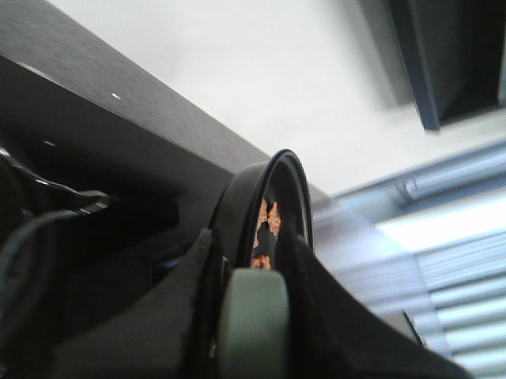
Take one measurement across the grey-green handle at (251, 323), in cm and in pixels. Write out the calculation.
Actual size ~ 1.5 cm
Edge pixels: (218, 322), (288, 325)
Size in pixels = sqrt((288 - 218)**2 + (325 - 322)**2) = 70 px
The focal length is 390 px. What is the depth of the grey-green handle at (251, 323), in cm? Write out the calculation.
Depth = focal length * actual size / size in pixels = 390 * 1.5 / 70 = 8.4 cm
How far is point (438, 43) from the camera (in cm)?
53.5
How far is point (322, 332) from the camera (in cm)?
7.0
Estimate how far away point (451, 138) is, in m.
0.913
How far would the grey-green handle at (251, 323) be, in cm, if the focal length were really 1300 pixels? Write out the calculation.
Depth = focal length * actual size / size in pixels = 1300 * 1.5 / 70 = 27.9 cm
